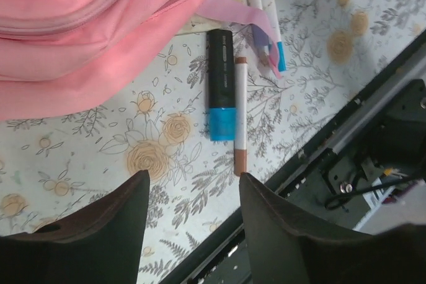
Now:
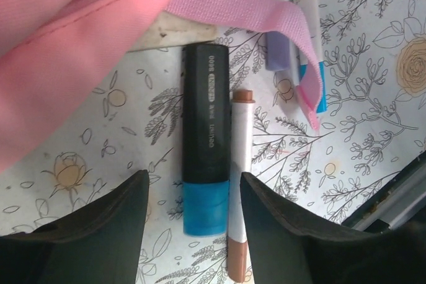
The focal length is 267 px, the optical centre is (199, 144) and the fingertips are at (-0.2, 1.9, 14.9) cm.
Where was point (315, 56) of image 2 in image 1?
[274, 38]
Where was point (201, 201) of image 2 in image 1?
[219, 118]
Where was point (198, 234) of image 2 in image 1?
[218, 139]
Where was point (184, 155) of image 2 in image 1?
[209, 95]
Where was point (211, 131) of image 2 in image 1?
[225, 77]
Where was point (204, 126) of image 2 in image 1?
[221, 74]
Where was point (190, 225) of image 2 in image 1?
[214, 135]
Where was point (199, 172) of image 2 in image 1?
[219, 101]
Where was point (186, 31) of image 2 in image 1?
[205, 23]
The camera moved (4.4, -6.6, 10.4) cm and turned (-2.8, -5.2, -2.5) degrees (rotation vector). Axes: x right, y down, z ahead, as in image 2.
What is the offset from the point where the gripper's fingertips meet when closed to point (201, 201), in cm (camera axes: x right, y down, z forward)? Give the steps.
Match in image 1: (219, 118)
Lens distortion: small
With the camera's turn undone = (219, 118) rotated by (2.8, 5.2, 2.5) degrees = (245, 106)
Parallax in y = 106 - 201 = -95 px
Pixels from centre = 106 - 144 = -38 px
Depth = (focal length * move down - pixels from centre * move ahead) / parallax = (267 * (-6.6) - (-38) * 10.4) / (-95) = (-1762.2 - (-395.2)) / (-95) = -1367 / (-95) = 14.4 cm
Right of the camera = (x - centre x) * depth / focal length = (201 - 199) * 14.4 / 267 = 0.1 cm
Down from the camera = (y - centre y) * depth / focal length = (201 - 144) * 14.4 / 267 = 3.1 cm
From the fingertips = (right, down, depth) - fingertips = (0.1, 3.1, 14.4) - (-0.2, 1.9, 14.9) = (0.3, 1.2, -0.5) cm
Would the fingertips close on that exact spot? yes
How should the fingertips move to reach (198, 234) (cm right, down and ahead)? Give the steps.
Match in image 1: (218, 139)
Lens distortion: small
With the camera's turn undone = (218, 139) rotated by (2.8, 5.2, 2.5) degrees = (243, 127)
Parallax in y = 127 - 234 = -107 px
Pixels from centre = 127 - 144 = -17 px
Depth = (focal length * move down - pixels from centre * move ahead) / parallax = (267 * (-6.6) - (-17) * 10.4) / (-107) = (-1762.2 - (-176.8)) / (-107) = -1585.4 / (-107) = 14.8 cm
Right of the camera = (x - centre x) * depth / focal length = (198 - 199) * 14.8 / 267 = -0.1 cm
Down from the camera = (y - centre y) * depth / focal length = (234 - 144) * 14.8 / 267 = 5.0 cm
From the fingertips = (right, down, depth) - fingertips = (-0.1, 5.0, 14.8) - (-0.2, 1.9, 14.9) = (0.1, 3.1, -0.1) cm
Would the fingertips close on that exact spot? no
